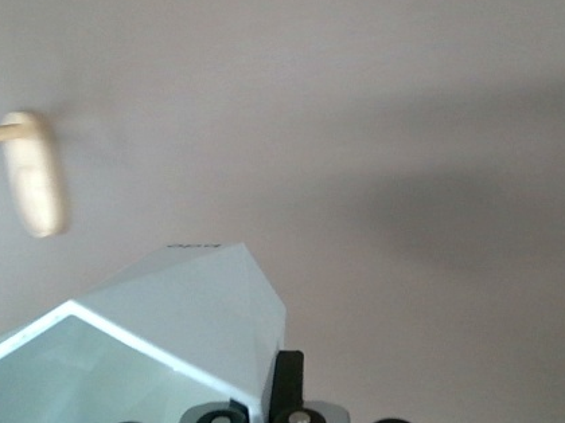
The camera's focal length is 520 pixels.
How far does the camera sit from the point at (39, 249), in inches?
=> Roughly 39.6 inches.
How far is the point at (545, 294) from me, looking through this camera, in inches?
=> Roughly 14.7 inches.
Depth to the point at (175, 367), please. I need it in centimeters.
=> Roughly 12.9 centimeters.
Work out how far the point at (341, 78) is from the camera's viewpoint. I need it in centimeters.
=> It's about 44.3 centimeters away.
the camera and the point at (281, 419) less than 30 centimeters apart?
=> yes
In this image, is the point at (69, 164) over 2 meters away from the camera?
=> no
